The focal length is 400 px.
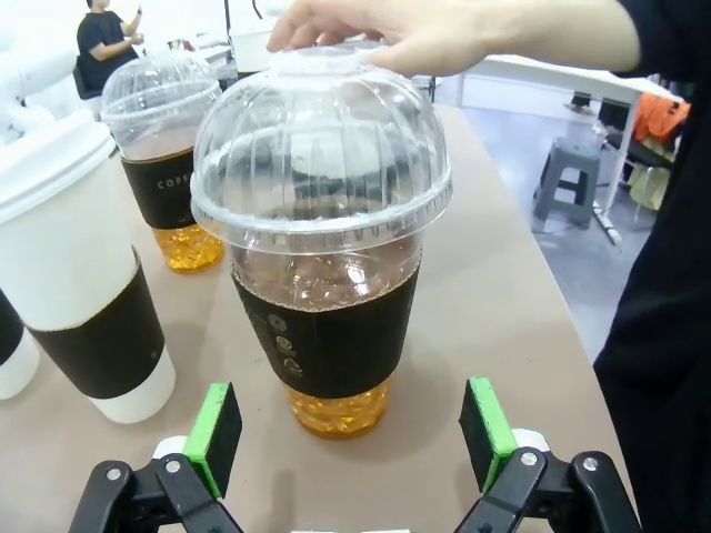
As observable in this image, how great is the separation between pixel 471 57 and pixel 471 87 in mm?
4257

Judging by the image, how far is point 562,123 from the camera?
11.655 feet

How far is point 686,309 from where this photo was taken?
21.6 cm

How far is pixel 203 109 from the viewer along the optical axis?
24.6 cm

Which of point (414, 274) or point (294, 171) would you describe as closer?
point (294, 171)

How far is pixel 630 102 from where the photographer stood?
1.605 metres

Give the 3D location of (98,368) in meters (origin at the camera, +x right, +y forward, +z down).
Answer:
(-0.133, 0.174, 0.046)

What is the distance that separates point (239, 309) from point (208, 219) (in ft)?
0.614

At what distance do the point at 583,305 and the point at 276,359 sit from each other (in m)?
1.701

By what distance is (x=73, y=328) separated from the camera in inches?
6.03

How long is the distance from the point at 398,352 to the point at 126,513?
0.429 ft

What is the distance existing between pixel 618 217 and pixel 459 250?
2358mm

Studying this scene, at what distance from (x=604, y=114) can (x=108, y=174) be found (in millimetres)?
4634

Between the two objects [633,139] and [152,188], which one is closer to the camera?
[152,188]

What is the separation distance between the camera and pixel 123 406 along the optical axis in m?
0.200

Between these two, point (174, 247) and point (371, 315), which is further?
point (174, 247)

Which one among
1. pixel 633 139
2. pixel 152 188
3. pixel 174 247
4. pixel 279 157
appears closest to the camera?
pixel 279 157

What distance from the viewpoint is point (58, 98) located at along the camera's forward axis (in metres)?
2.404

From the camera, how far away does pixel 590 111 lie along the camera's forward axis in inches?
157.17

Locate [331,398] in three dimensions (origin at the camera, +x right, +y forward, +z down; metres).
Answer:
(-0.011, 0.173, 0.053)

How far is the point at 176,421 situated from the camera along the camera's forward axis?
0.215 meters

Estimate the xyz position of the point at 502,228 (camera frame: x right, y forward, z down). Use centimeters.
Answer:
(14.2, 37.3, -4.8)

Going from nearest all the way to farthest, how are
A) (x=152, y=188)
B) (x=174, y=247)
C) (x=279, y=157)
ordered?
(x=279, y=157) < (x=152, y=188) < (x=174, y=247)
